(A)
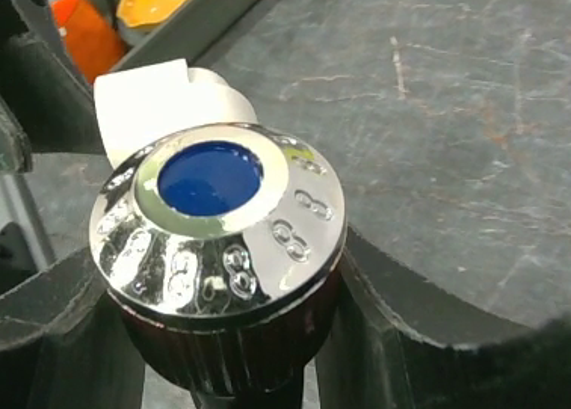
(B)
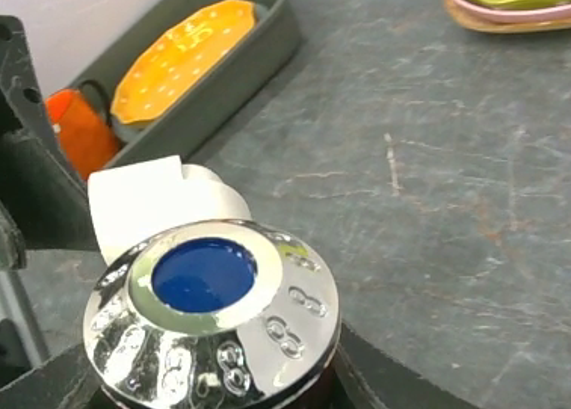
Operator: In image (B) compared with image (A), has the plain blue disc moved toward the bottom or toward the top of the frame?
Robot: toward the bottom
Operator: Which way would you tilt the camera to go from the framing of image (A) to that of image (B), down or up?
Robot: up
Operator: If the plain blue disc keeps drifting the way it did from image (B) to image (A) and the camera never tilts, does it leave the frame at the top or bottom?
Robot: top
